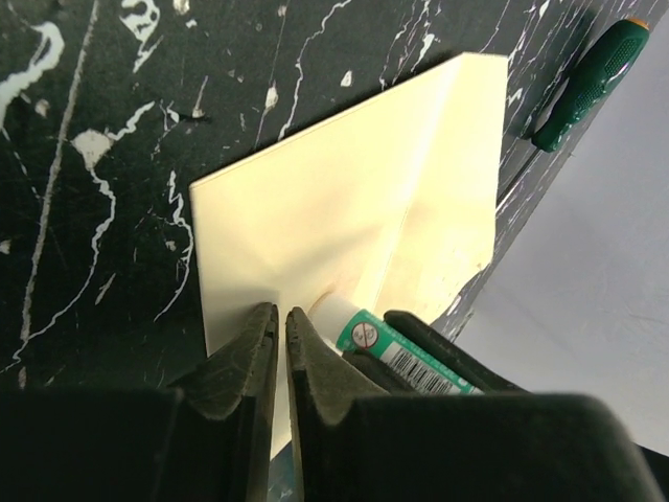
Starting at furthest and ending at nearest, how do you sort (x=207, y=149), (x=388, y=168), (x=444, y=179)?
(x=444, y=179) → (x=388, y=168) → (x=207, y=149)

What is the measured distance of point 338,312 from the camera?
0.175 metres

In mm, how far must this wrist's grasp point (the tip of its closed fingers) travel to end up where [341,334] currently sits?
33

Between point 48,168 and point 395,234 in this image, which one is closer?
point 48,168

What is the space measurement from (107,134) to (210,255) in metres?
0.045

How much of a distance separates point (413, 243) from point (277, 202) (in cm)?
11.8

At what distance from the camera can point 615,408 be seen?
27.72 inches

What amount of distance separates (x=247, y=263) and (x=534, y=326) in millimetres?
713

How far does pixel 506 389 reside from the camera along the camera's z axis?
170 millimetres

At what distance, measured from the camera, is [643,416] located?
68.2 centimetres

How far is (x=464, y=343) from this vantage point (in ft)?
2.727

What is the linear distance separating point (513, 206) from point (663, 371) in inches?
14.94

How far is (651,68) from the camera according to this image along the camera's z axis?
0.557 metres

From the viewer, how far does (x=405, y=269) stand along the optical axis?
233 mm

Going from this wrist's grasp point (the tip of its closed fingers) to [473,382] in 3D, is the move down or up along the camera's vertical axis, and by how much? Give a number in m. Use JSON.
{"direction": "down", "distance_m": 0.028}

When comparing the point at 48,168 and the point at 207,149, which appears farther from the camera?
the point at 207,149

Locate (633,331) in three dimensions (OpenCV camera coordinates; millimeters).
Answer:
(405, 109, 654)

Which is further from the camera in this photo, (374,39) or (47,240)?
(374,39)

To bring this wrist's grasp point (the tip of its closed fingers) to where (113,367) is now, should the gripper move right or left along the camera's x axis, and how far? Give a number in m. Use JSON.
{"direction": "left", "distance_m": 0.034}

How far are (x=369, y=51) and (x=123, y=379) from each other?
10.2cm

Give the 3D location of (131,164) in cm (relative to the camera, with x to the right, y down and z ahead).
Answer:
(-3.5, -1.5, 7.5)

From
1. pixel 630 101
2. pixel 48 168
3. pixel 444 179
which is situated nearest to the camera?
pixel 48 168

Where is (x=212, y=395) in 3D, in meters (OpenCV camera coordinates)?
(-0.020, 0.024, 0.072)

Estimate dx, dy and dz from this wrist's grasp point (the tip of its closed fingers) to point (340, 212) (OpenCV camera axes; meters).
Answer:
(0.020, -0.032, 0.001)

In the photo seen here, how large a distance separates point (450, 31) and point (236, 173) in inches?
3.42

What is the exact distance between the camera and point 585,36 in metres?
0.288

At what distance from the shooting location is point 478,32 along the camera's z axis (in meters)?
0.160
